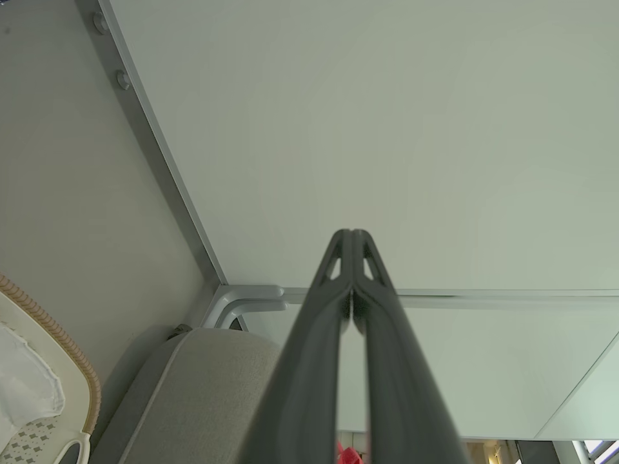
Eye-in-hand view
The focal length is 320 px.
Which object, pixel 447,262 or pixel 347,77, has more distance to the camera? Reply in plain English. My answer is pixel 447,262.
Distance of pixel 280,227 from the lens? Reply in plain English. 77.2cm.
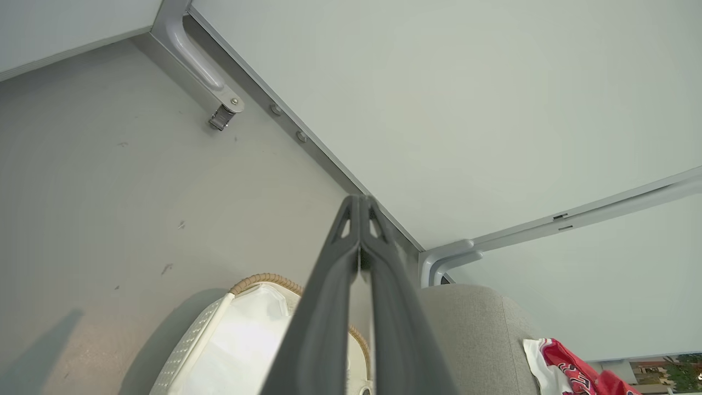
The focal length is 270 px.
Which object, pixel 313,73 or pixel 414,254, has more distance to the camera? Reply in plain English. My answer is pixel 414,254.
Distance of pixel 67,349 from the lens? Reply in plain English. 31.8cm.
